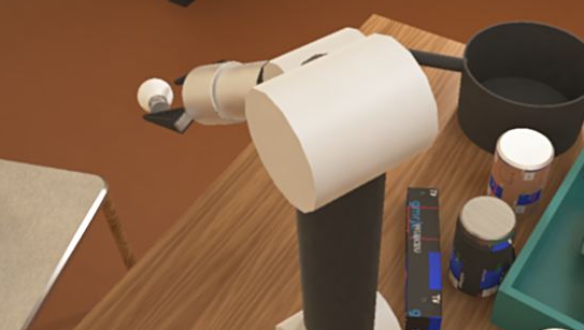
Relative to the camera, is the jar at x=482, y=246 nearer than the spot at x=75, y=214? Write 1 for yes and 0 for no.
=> 1
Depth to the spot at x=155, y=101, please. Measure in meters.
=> ~0.94 metres
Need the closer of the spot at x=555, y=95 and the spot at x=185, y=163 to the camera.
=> the spot at x=555, y=95
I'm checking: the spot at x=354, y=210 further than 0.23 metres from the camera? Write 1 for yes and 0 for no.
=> 1
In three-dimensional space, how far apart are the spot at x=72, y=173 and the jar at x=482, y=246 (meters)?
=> ~1.05 metres
